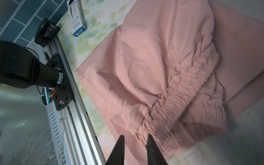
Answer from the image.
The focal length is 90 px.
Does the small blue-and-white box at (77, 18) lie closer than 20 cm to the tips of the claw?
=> No
